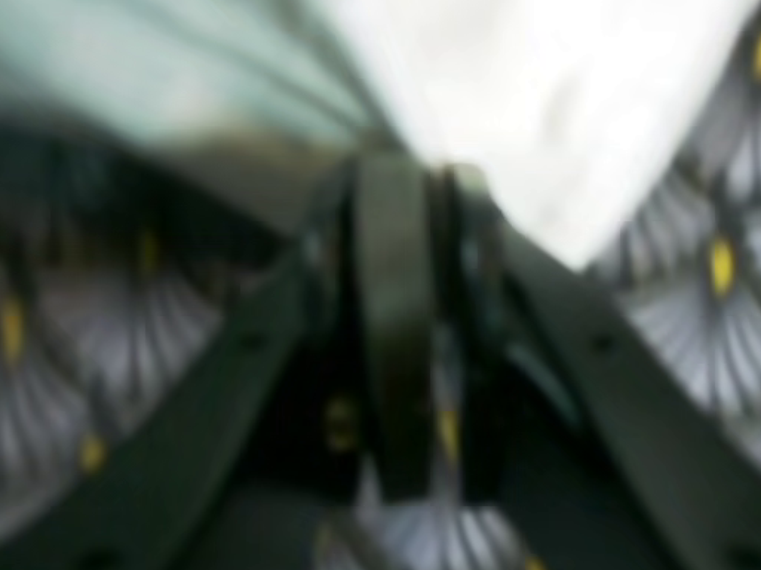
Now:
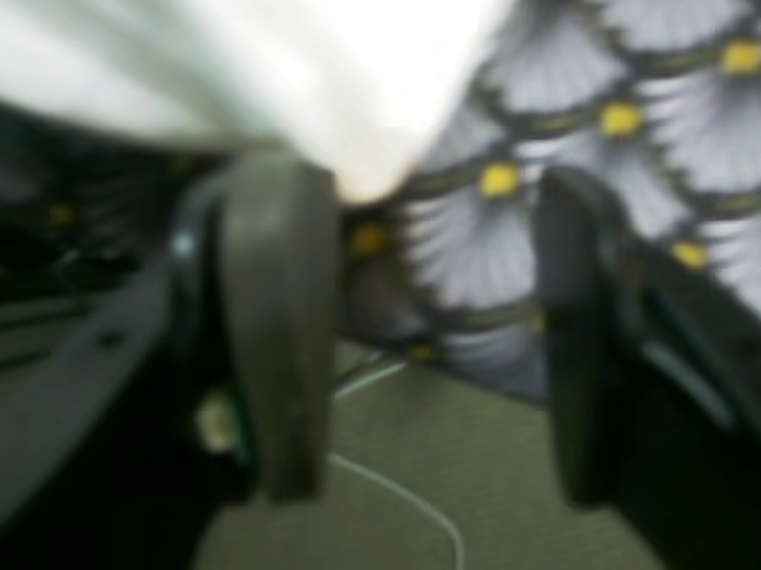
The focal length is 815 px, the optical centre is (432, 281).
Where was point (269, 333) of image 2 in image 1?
on the gripper
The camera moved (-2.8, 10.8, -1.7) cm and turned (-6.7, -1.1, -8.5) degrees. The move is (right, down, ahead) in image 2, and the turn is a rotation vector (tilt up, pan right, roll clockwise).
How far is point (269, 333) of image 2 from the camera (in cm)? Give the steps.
Match in image 1: it moves with the camera, so can't triangulate
Depth by eye ≈ 8.7 cm
